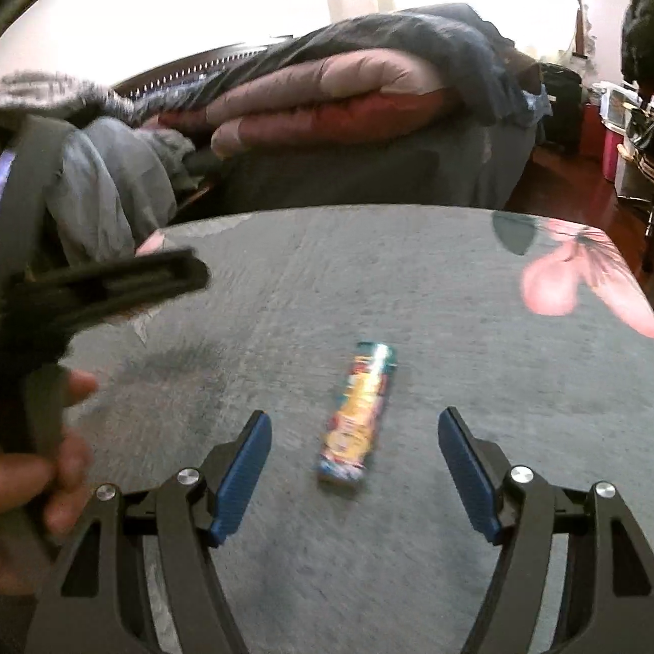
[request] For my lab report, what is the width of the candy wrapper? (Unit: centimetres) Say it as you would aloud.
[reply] two centimetres
